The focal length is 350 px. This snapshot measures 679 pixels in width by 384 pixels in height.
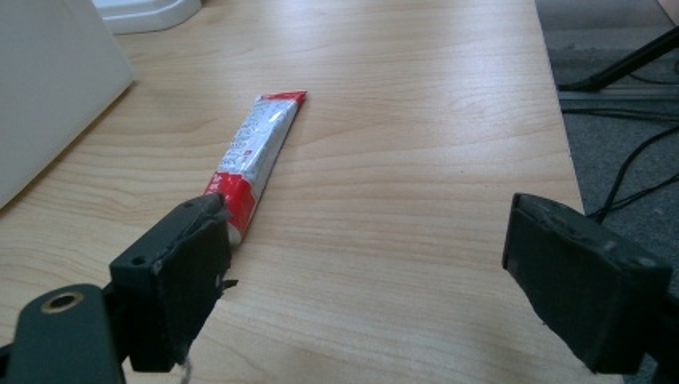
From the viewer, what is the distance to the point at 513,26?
23.8 cm

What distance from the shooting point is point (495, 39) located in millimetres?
231

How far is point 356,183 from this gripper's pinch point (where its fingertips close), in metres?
0.051

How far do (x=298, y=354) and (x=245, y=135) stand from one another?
0.362 feet

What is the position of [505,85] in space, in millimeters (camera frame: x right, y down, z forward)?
(93, -60, 194)

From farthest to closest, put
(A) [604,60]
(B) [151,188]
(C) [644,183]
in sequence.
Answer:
(A) [604,60] → (C) [644,183] → (B) [151,188]

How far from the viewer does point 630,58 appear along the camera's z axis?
1.118 meters

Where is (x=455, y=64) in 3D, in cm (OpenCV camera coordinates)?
(7.3, -8.0, 21.8)

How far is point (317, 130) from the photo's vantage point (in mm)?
196

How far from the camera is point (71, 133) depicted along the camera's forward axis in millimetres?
225

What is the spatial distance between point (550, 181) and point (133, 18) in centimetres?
40.4

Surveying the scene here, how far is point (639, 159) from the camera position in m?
0.970

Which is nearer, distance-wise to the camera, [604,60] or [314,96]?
[314,96]

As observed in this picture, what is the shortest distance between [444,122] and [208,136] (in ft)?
0.448

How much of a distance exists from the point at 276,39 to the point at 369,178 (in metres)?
0.189

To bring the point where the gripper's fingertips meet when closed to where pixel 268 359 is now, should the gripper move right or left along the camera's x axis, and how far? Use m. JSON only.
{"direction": "left", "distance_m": 0.032}

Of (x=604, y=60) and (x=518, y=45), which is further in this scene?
(x=604, y=60)

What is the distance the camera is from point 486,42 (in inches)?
9.07

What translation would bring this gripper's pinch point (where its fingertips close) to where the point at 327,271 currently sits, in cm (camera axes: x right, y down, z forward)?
(-1.3, 2.4, 2.1)

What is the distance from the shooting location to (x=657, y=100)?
1115mm

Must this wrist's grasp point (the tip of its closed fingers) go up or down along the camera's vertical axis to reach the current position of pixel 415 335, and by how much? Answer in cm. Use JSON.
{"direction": "down", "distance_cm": 4.0}

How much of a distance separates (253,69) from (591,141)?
114.7cm

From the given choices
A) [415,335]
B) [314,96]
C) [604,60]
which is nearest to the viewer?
[415,335]

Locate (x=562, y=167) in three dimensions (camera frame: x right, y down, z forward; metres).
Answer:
(0.096, -0.010, 0.149)

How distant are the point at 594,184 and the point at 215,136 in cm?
106.5

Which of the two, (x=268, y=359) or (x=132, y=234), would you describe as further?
(x=132, y=234)

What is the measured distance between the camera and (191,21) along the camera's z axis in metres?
0.361
